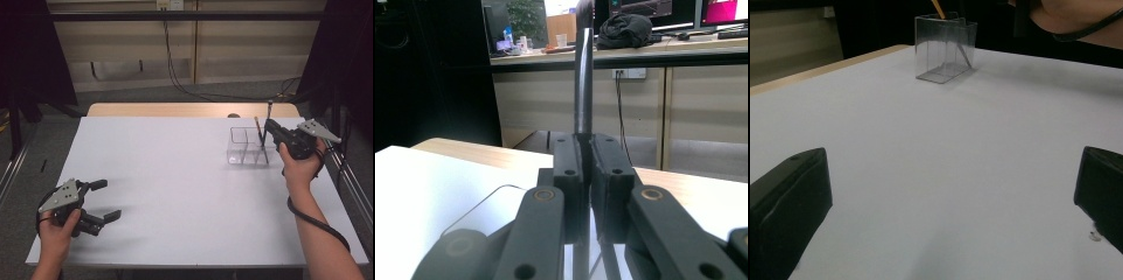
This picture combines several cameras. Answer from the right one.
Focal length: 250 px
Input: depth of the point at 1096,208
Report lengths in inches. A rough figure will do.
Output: Approx. 3 inches
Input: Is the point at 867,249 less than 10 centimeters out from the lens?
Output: No
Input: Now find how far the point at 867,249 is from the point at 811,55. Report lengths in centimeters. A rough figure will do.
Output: Approx. 178 centimeters
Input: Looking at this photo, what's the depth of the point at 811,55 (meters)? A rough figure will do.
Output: Approx. 1.63 meters
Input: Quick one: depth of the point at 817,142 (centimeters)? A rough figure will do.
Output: Approx. 27 centimeters
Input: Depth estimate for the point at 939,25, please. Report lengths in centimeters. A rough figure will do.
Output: Approx. 39 centimeters
